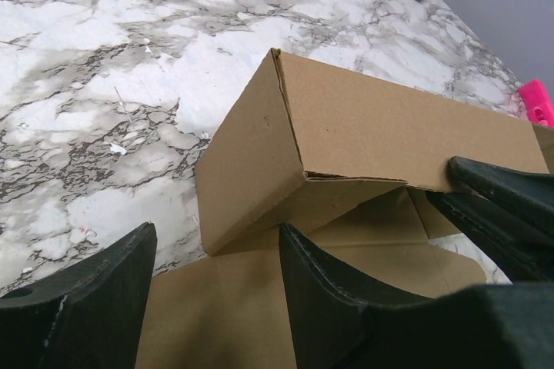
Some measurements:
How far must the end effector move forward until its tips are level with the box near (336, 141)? About 0.6 cm, forward only.
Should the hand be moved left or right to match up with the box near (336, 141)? Pretty sure it's right.
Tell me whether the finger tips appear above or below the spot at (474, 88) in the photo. In the photo, the finger tips are below the spot at (474, 88).
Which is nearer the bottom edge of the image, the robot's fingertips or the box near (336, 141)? The robot's fingertips are closer to the bottom edge than the box near (336, 141).
